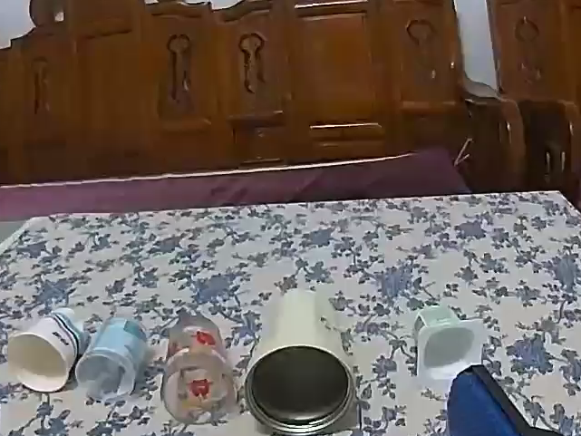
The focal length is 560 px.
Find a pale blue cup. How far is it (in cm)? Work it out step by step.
Pixel: (110, 353)
Edges: (89, 343), (142, 375)
Size in pixels = sqrt((142 - 89)^2 + (375 - 343)^2) = 62 px
True size ≈ 6.0 cm
Depth = focal length * true size / size in pixels = 560 * 6.0 / 62 = 54.2 cm
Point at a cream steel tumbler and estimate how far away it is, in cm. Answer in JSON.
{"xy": [297, 363], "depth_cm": 46.8}
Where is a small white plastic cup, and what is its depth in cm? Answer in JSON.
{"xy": [446, 342], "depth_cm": 46.9}
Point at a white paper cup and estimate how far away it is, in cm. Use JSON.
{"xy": [45, 351], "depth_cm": 53.6}
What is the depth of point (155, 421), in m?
0.491
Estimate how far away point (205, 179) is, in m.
1.532
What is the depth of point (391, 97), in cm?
148.6
